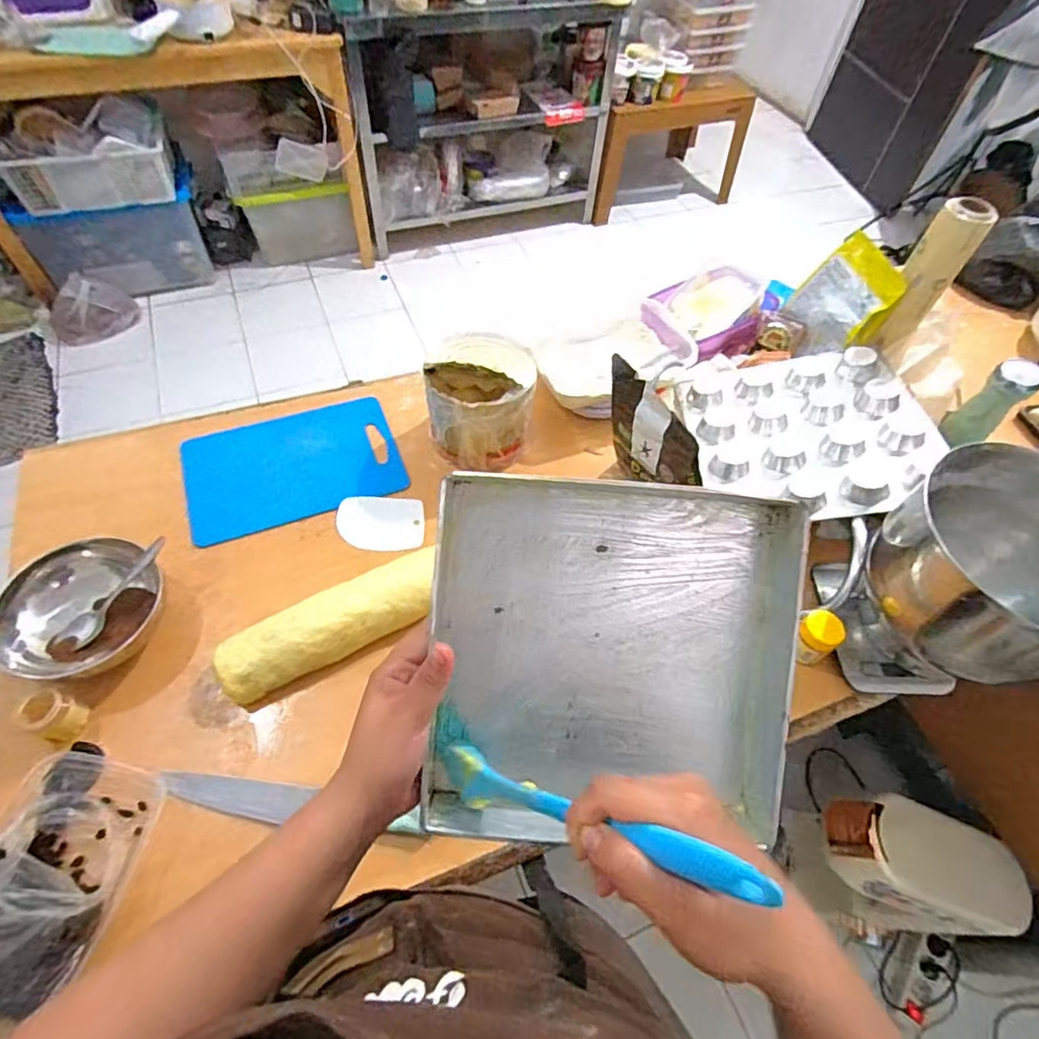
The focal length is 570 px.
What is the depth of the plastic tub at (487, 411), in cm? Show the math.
Opposite edges: (481, 333), (481, 472)
Physical span: about 20.1 cm
Span in pixels = 472 - 333 = 139 px
Depth = focal length * physical span / span in pixels = 570 * 20.1 / 139 = 82.4 cm
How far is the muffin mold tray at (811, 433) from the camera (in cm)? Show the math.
Opposite edges: (699, 476), (948, 446)
Physical span: about 35.7 cm
Span in pixels = sqrt((948 - 699)^2 + (476 - 446)^2) = 251 px
Depth = focal length * physical span / span in pixels = 570 * 35.7 / 251 = 81.1 cm
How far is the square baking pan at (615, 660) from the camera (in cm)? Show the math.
Opposite edges: (431, 629), (797, 629)
Physical span: about 24.4 cm
Span in pixels = 797 - 431 = 366 px
Depth = focal length * physical span / span in pixels = 570 * 24.4 / 366 = 38.0 cm
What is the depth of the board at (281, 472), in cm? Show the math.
Opposite edges: (185, 497), (395, 440)
Physical span: about 32.6 cm
Span in pixels = sqrt((395 - 185)^2 + (497 - 440)^2) = 218 px
Depth = focal length * physical span / span in pixels = 570 * 32.6 / 218 = 85.2 cm
